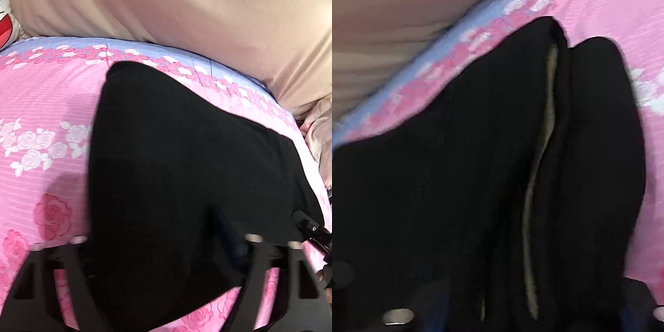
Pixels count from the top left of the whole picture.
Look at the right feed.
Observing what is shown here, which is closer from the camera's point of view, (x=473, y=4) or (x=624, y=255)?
(x=624, y=255)

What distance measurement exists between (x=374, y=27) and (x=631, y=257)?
572 millimetres

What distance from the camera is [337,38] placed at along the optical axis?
20.42 inches

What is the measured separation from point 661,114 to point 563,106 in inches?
2.15

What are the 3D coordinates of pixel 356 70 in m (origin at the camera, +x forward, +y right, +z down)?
(0.616, -0.322, -0.213)

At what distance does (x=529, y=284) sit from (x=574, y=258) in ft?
0.06

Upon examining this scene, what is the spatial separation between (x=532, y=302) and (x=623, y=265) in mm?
37

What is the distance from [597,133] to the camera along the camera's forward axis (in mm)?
133

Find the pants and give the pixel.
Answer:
[482, 204]

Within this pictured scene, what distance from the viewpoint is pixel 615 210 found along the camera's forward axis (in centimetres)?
11.3

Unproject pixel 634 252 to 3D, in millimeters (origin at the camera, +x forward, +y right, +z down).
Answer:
(113, 55, 35)

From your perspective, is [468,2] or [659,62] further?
[468,2]

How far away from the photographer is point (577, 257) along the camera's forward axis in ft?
0.35

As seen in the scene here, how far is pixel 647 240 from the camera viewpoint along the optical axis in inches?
4.43

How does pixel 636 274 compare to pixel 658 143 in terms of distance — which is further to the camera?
pixel 658 143

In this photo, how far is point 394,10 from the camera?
46.7cm

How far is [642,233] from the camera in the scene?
0.381 feet

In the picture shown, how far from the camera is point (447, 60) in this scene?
0.47 meters
